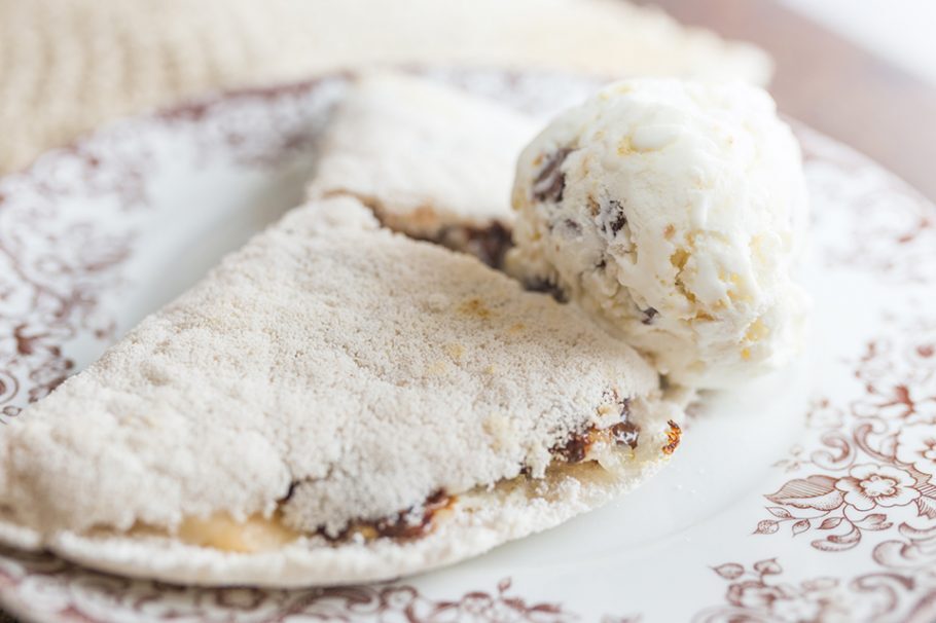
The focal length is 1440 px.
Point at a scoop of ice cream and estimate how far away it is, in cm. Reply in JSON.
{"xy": [671, 224], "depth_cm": 23.8}
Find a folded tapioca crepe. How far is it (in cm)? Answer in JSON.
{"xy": [427, 159], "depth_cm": 30.3}
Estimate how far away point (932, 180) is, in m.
0.36
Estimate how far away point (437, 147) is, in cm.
30.7
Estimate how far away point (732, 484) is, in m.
0.25
